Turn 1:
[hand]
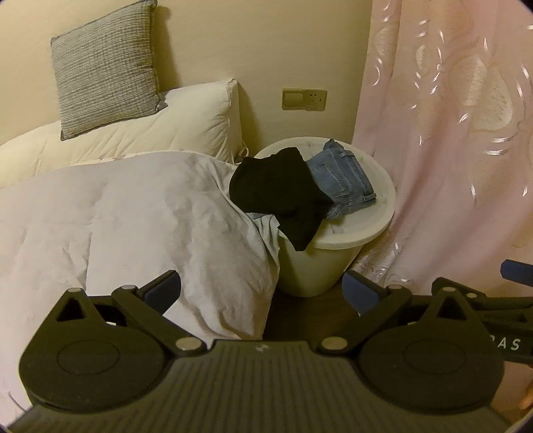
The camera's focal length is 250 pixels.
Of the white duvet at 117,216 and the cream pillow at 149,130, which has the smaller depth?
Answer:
The white duvet is closest.
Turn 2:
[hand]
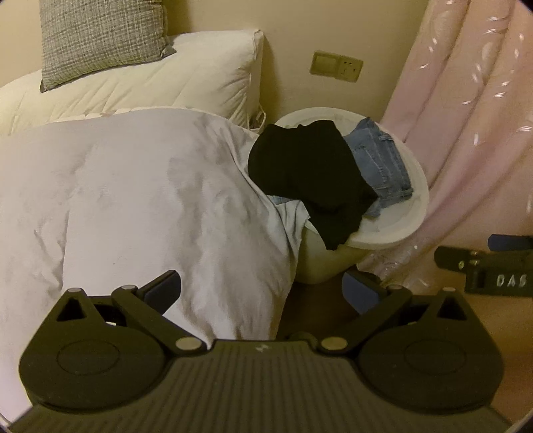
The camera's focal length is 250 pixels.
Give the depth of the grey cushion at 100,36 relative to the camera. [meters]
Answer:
It's about 0.366 m away.
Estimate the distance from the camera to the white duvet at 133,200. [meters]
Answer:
The white duvet at 133,200 sits about 0.392 m away.
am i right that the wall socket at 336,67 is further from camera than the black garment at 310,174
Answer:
yes
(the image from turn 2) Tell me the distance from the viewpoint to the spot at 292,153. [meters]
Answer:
The depth is 0.491 m.
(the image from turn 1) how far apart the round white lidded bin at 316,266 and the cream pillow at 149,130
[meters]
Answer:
It's about 0.659 m.
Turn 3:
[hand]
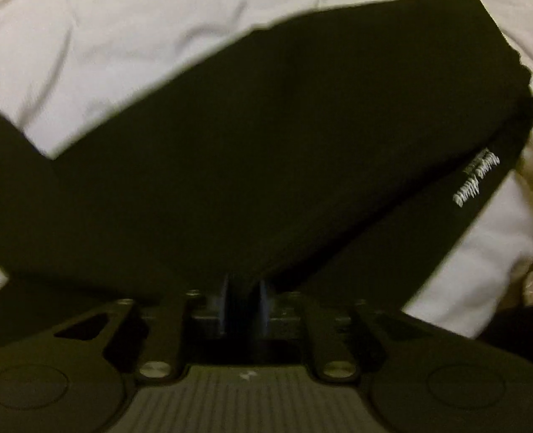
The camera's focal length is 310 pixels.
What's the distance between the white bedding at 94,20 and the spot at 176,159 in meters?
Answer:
Looks like 0.249 m.
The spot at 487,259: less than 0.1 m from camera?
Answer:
no
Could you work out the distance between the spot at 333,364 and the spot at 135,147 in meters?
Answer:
Somewhere around 0.197 m.
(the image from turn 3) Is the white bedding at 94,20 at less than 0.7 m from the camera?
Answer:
yes
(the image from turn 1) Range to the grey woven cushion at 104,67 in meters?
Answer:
0.521 m, roughly.
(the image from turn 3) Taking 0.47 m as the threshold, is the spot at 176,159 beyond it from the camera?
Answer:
no
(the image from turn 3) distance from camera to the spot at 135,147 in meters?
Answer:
Somewhere near 0.207 m.
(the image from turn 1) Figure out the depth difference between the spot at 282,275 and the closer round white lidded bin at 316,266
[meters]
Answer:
0.127 m behind.
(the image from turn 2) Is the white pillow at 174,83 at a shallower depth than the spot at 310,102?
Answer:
yes
